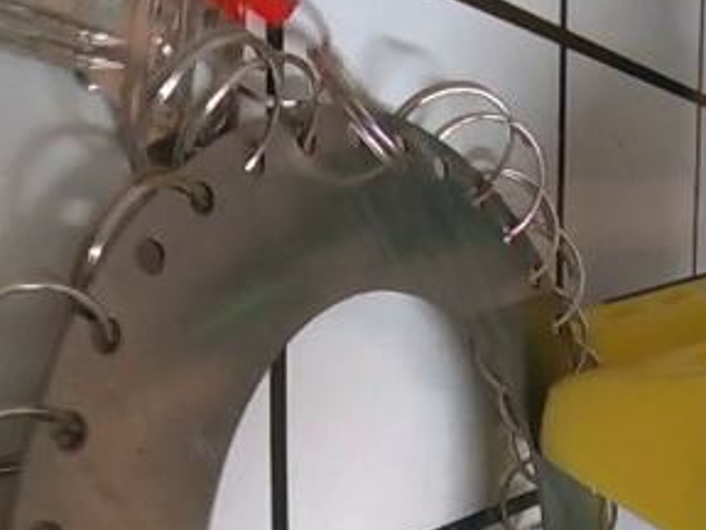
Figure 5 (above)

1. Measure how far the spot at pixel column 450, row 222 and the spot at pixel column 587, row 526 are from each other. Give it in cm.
I'd say 7.6 cm.
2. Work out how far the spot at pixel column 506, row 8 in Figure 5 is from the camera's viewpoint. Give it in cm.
20.0 cm, roughly.
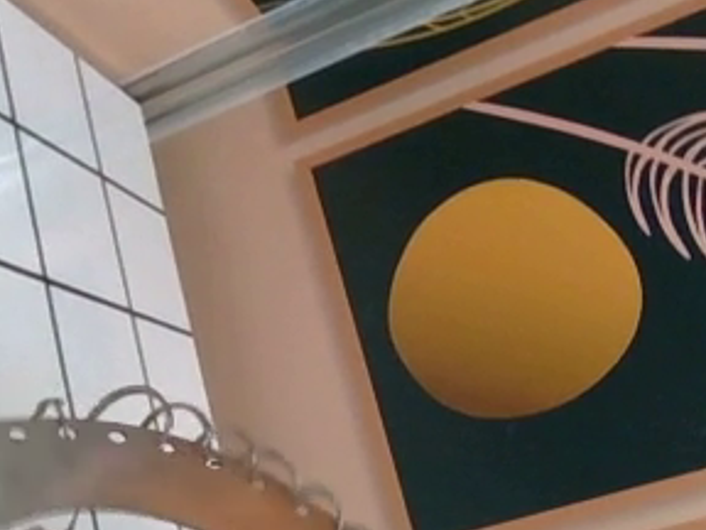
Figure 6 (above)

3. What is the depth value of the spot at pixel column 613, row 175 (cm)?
Around 72.9 cm.
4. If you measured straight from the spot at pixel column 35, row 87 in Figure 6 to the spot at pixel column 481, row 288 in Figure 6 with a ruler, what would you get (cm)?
Approximately 34.5 cm.
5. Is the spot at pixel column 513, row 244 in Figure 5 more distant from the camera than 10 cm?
yes
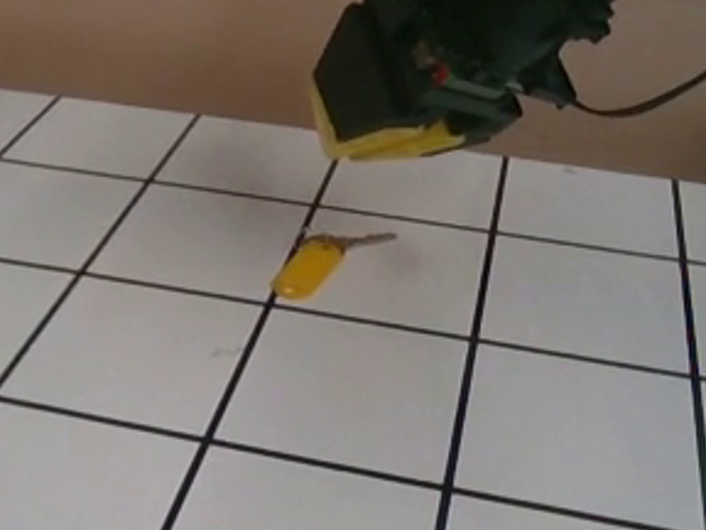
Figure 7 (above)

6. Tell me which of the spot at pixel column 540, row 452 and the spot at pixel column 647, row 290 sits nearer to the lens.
Going with the spot at pixel column 540, row 452.
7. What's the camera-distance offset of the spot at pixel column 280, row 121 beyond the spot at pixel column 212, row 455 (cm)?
Close to 31.9 cm.
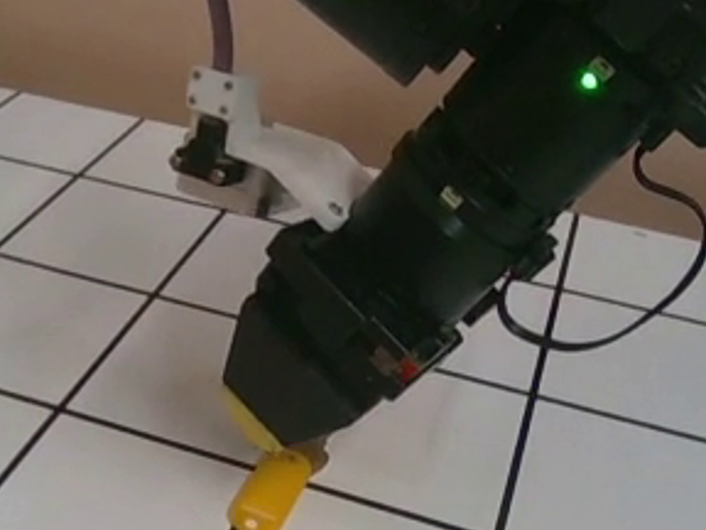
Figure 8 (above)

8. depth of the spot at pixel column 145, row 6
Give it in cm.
The spot at pixel column 145, row 6 sits about 71.4 cm away.
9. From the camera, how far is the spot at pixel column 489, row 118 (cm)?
Close to 31.1 cm.
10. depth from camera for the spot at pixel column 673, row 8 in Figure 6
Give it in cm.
Around 74.5 cm.
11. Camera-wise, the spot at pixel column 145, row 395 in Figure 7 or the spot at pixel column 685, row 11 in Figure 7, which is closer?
The spot at pixel column 145, row 395 in Figure 7.
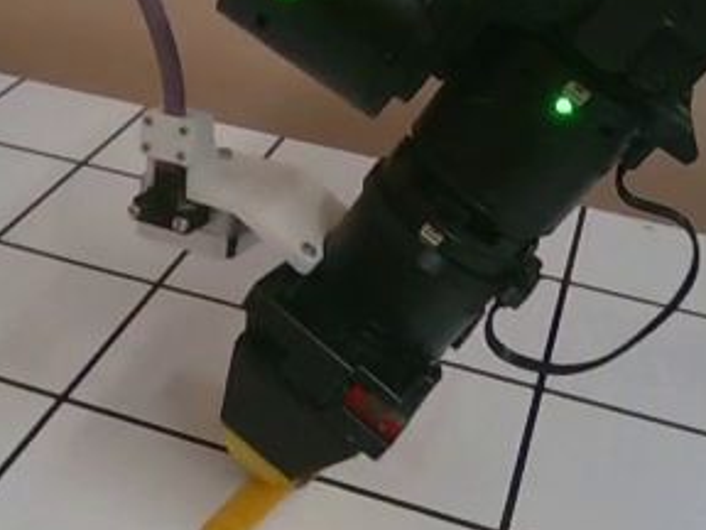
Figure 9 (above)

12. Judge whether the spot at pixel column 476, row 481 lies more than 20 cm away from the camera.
yes
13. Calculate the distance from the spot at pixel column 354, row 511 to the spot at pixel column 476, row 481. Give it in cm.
It comes to 5.8 cm.
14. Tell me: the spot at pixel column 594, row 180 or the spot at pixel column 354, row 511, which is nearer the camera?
Pretty sure it's the spot at pixel column 594, row 180.
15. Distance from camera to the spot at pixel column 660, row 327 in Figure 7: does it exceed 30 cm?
yes
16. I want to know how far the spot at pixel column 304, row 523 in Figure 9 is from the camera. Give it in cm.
I'd estimate 37.8 cm.
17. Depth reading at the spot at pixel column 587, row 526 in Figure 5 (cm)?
I'd say 19.5 cm.
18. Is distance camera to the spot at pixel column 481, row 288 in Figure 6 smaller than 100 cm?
yes
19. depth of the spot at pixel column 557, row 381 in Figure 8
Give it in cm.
Its depth is about 48.4 cm.
